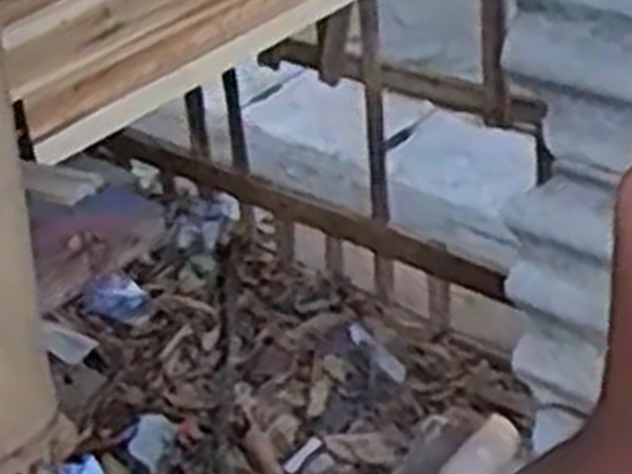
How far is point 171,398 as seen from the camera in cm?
145.6

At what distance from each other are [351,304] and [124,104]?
0.71 metres

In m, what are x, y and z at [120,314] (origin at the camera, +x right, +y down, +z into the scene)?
(-0.254, 0.100, 1.534)

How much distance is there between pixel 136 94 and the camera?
0.92 meters

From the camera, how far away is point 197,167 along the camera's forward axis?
1.70 metres

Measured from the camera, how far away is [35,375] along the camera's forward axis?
2.031ft

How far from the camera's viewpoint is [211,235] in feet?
5.63

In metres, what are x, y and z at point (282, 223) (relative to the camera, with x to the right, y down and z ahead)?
(-0.049, -0.020, 1.675)

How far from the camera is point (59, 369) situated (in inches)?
56.02

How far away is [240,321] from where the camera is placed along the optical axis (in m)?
1.59

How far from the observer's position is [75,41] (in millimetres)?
748

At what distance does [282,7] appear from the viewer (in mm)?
1022

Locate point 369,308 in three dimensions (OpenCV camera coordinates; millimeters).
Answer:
(65, 90, 1564)

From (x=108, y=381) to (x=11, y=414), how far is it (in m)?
0.86
